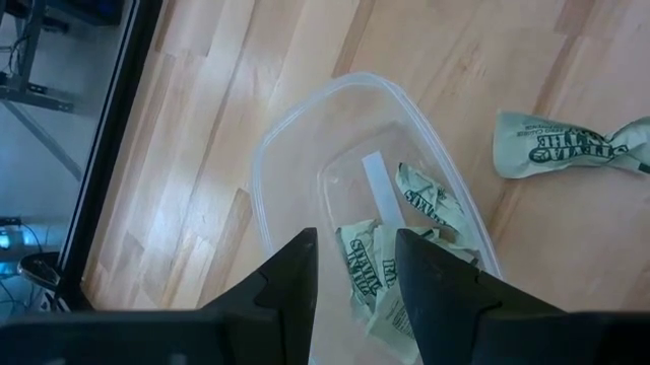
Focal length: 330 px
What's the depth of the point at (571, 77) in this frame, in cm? 14.2
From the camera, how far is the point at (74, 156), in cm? 219.6
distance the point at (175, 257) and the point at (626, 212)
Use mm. 294
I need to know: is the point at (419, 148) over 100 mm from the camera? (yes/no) yes
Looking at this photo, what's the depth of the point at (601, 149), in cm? 12.6
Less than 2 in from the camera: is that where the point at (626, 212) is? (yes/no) no
